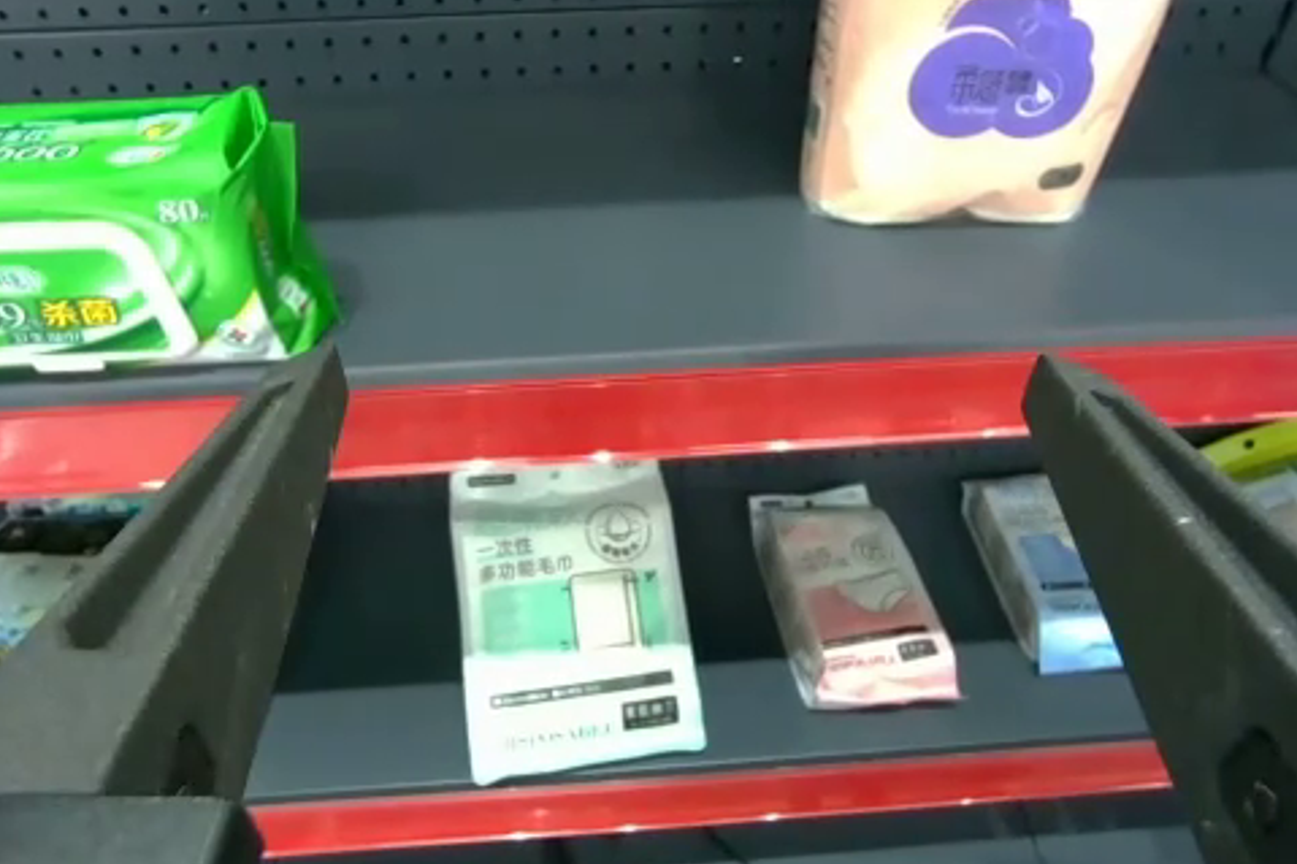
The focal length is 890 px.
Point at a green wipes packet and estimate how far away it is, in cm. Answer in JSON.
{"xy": [44, 228], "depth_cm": 34.2}
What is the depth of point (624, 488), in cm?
74.4
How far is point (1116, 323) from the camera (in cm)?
39.5
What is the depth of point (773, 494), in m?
0.858
